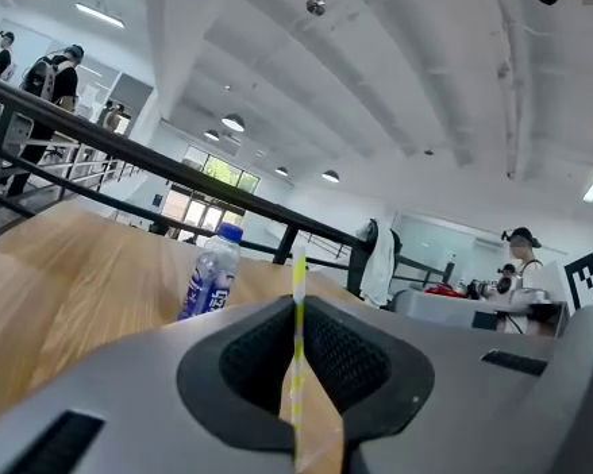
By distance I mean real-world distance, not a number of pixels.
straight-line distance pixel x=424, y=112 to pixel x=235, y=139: 576.8 cm
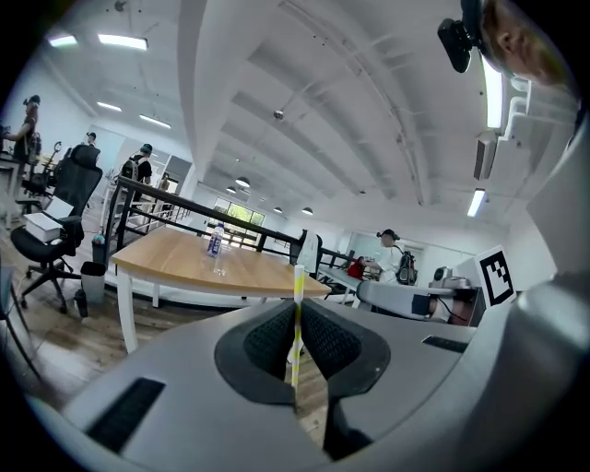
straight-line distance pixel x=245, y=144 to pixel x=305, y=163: 225.5 cm
